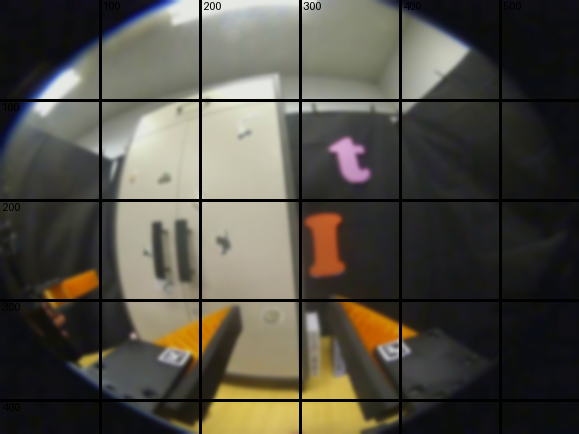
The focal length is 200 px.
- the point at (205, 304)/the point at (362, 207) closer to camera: The point at (205, 304)
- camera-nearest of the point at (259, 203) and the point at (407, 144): The point at (259, 203)
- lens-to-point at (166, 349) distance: 56 millimetres
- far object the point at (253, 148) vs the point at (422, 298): The point at (422, 298)
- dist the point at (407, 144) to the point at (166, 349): 1197 millimetres
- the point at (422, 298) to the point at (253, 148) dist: 1083 millimetres
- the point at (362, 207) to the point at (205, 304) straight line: 783 millimetres
